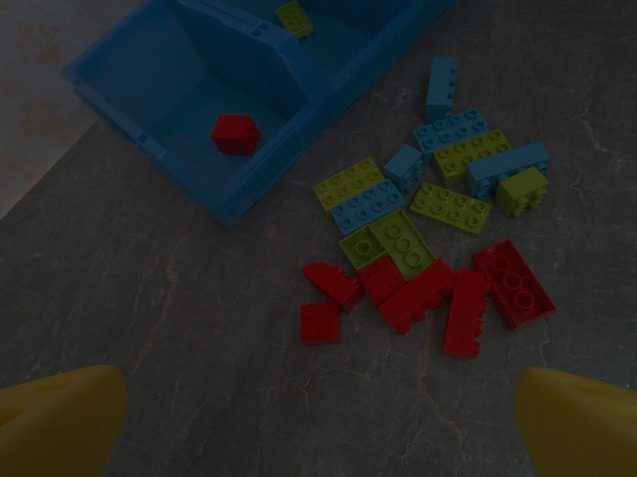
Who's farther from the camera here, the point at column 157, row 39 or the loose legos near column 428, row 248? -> point at column 157, row 39
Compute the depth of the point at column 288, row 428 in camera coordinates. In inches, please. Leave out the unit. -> 12.3
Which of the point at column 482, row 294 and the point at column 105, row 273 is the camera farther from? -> point at column 105, row 273
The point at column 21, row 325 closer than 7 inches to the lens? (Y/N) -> N
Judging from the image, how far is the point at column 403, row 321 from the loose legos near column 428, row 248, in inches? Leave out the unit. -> 2.7
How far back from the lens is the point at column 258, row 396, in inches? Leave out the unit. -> 12.9
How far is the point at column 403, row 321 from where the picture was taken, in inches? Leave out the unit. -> 11.7
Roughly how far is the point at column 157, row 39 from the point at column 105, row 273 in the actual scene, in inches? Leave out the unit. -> 10.8
